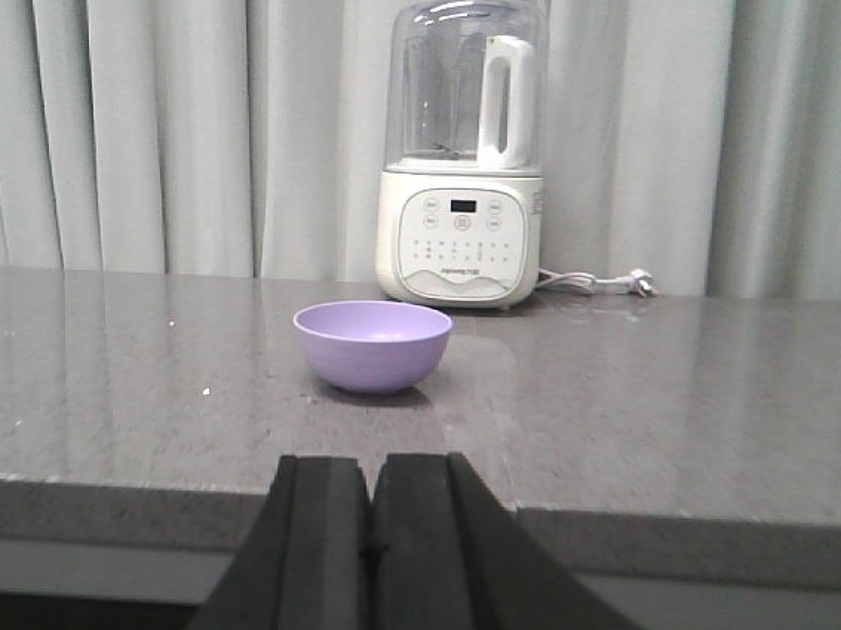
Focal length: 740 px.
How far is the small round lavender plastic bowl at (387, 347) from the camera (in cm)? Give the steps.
Physical size ≈ 11.2 cm
Opposite edges: (303, 347), (444, 347)
Size in the image = 444 - 303 = 141 px
Distance = focal length * physical size / size in the image = 740 * 11.2 / 141 = 58.8 cm
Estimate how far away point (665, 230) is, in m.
1.02
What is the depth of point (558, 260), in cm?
103.9
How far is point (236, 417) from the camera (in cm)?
55.4
